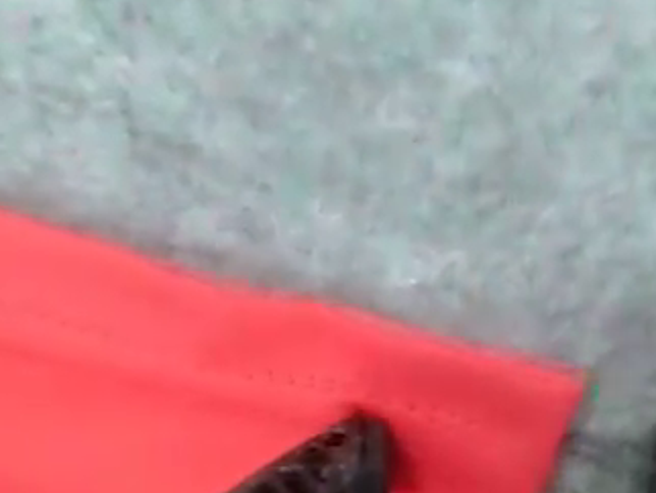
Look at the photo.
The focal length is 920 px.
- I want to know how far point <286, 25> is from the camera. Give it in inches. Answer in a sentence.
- Point <286, 25> lies at roughly 4 in from the camera.
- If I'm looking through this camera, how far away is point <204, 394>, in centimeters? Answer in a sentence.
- The range from the camera to point <204, 394> is 12 cm.
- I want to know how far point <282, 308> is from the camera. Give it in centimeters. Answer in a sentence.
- From the lens, point <282, 308> is about 12 cm away.
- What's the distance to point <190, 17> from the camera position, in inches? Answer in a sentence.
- Measured from the camera, point <190, 17> is 4 in away.
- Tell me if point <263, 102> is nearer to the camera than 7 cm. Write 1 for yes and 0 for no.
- 0
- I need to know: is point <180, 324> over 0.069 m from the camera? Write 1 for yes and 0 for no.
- 1
